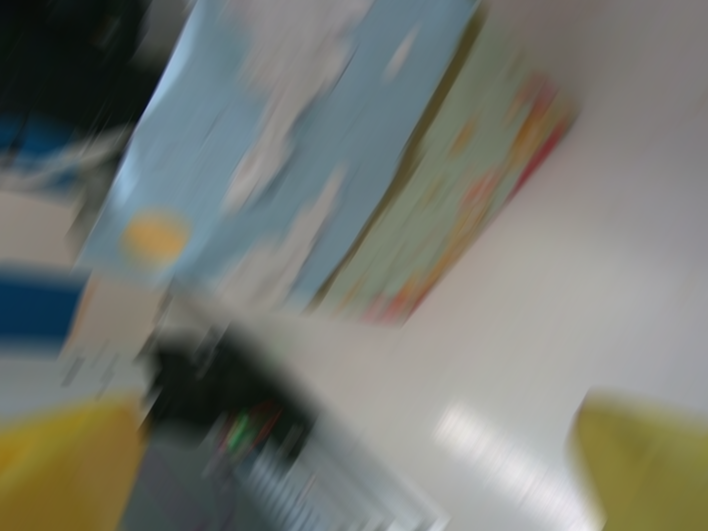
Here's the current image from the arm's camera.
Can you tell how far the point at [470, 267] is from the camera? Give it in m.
approx. 0.36 metres
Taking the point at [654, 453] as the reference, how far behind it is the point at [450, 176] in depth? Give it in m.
approx. 0.21 metres
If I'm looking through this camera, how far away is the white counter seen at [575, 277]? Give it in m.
approx. 0.31 metres
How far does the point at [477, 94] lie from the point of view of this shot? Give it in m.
approx. 0.25 metres
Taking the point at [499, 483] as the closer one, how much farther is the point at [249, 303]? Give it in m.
approx. 0.26 metres
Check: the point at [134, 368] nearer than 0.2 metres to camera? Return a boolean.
false
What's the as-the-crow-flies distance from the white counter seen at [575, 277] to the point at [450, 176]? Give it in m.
approx. 0.12 metres
